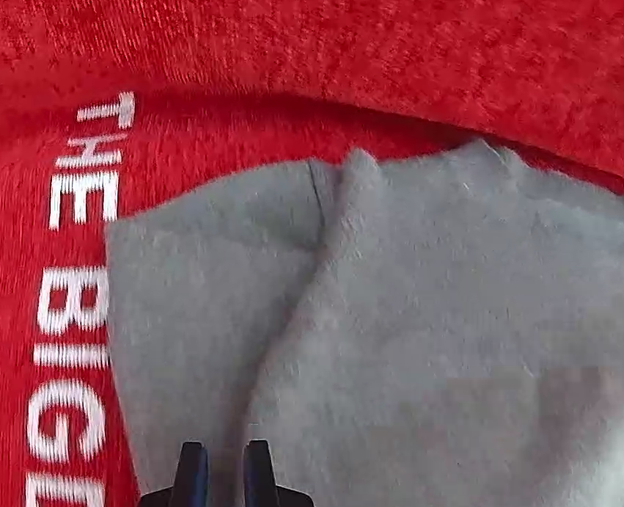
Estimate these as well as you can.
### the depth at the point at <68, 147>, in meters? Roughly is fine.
0.18

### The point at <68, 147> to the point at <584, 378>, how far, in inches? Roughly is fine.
10

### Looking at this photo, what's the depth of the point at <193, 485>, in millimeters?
86

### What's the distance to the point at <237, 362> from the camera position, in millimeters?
134

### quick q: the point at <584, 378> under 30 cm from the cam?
Yes

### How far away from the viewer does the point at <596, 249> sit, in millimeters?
192

